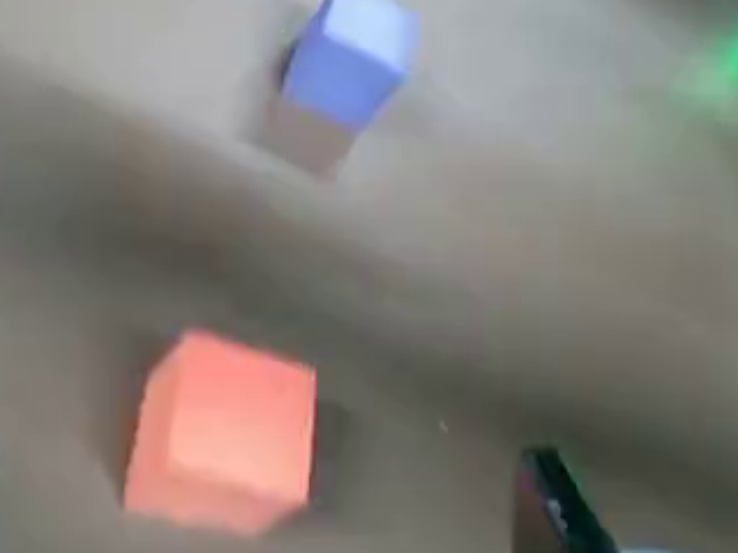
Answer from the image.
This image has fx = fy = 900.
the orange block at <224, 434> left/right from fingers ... left: 2.8 cm
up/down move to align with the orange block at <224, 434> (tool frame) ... down: 8.4 cm
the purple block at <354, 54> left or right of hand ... right
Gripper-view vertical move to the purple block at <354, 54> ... up
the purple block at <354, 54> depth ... 53.6 cm
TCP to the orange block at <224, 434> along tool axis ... 20.2 cm
